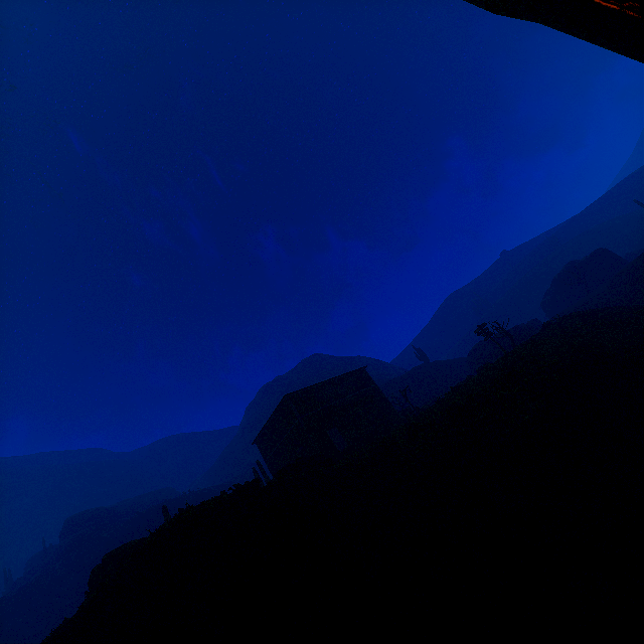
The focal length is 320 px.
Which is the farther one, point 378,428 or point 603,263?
point 603,263

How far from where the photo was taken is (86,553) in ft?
134

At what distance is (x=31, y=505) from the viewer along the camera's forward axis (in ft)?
244

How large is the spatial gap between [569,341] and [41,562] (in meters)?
70.6

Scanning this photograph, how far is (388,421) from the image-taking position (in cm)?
2672

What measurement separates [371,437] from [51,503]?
8986 cm

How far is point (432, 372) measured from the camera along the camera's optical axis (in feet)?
159

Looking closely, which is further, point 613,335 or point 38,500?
point 38,500

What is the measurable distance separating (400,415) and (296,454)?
426 inches

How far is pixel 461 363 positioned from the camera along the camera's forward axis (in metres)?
50.9

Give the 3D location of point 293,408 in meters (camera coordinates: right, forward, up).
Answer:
(-2.28, 25.64, -6.85)

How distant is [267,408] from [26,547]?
50.5m

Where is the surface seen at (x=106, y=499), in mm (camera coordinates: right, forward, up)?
(-51530, 76875, -42401)

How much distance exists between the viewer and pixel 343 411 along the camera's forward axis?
2502 cm

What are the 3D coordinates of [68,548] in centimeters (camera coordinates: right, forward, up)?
(-3431, 4366, -3076)

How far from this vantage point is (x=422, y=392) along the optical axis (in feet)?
149

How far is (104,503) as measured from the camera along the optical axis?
74.8 metres

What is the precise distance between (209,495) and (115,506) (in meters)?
20.9

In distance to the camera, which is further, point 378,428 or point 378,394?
point 378,394

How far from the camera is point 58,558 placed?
4381 centimetres

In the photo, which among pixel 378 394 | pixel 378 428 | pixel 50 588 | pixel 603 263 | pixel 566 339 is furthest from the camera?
pixel 603 263

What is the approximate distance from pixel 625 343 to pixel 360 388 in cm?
1939

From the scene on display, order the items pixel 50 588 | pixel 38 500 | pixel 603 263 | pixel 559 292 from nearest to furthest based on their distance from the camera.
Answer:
pixel 50 588 < pixel 603 263 < pixel 559 292 < pixel 38 500
